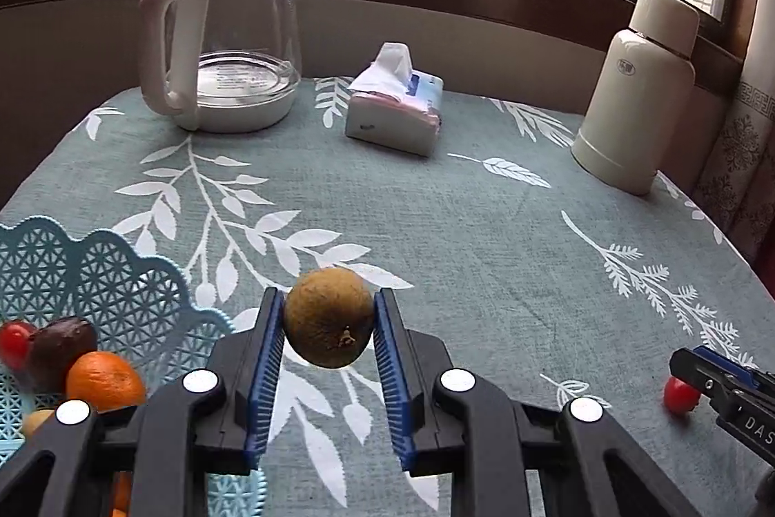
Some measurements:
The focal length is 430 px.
Looking at the tissue pack @ (397, 99), how wide is it?
(1) 18.4 centimeters
(2) 9.4 centimeters
(3) 4.7 centimeters
(4) 2.4 centimeters
2
What's the minimum gripper opening that fits around the pale brown fruit @ (328, 308)?
(1) 3.5 centimeters
(2) 2.4 centimeters
2
Next, the distance between the small red fruit @ (13, 336) and the slim bottle @ (646, 78).
(1) 188.6 centimeters
(2) 59.0 centimeters
(3) 337.4 centimeters
(4) 105.5 centimeters
2
